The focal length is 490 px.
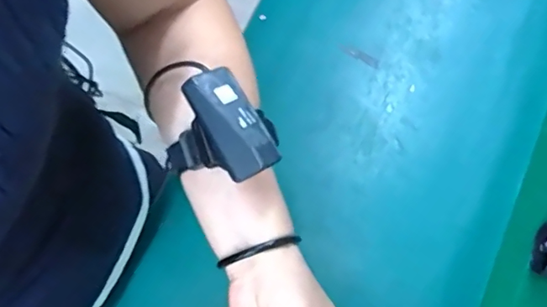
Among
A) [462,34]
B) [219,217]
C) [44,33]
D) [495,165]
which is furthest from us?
[462,34]

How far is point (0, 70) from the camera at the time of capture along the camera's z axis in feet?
0.653

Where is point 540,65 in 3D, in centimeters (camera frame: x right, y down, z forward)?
(30.2, -10.0, 52.5)

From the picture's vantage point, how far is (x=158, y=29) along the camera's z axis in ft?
1.144

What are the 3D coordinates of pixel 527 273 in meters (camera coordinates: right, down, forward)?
(0.283, 0.133, 0.503)

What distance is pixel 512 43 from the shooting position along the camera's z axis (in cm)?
54.2

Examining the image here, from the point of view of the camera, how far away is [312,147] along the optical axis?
526 millimetres

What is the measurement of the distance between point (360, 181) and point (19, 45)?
374 millimetres

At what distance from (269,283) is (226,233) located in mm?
48

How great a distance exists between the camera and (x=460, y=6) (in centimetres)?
56.2

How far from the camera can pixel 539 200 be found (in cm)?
51.3

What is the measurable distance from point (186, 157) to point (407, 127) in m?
0.272

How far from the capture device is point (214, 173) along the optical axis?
344mm

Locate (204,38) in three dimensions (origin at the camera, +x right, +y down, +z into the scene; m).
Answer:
(-0.044, -0.078, 0.350)

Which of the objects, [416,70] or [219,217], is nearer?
[219,217]

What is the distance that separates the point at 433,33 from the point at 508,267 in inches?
11.00

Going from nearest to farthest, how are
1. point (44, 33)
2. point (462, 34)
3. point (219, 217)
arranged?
point (44, 33), point (219, 217), point (462, 34)

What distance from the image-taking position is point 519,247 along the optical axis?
1.681 ft

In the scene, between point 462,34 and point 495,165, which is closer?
point 495,165

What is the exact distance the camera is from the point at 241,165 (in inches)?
12.03

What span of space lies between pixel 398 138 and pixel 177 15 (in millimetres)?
277

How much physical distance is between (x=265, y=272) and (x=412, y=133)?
0.269 meters
